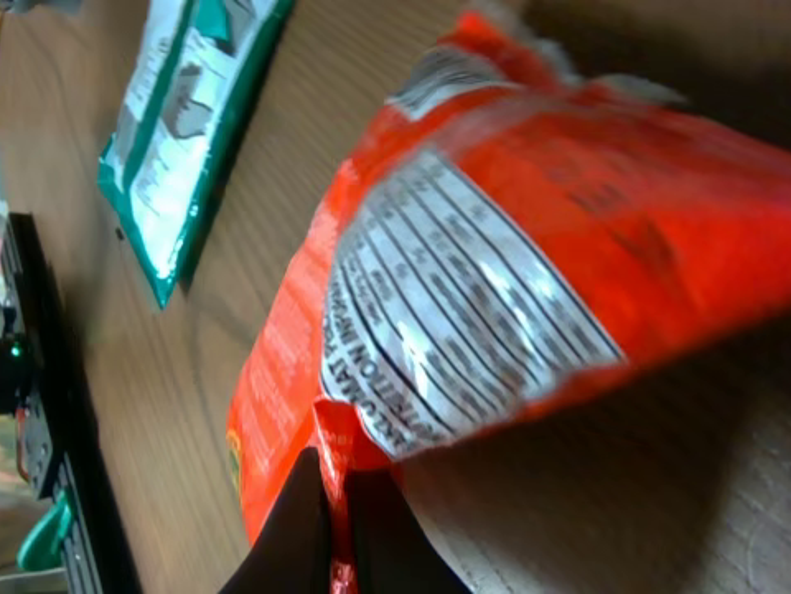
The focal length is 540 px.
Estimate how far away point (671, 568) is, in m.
0.110
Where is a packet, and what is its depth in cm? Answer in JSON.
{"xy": [208, 42], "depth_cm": 23.5}
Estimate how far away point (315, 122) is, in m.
0.202
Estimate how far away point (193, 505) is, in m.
0.265
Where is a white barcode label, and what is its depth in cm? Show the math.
Location: (460, 327)
Opposite edges: (339, 400), (533, 244)
Span in pixels = sqrt((533 - 339)^2 + (400 - 244)^2) = 249 px
Physical span: about 3.2 cm
Distance from the camera = focal length * physical span / span in pixels = 540 * 3.2 / 249 = 6.9 cm
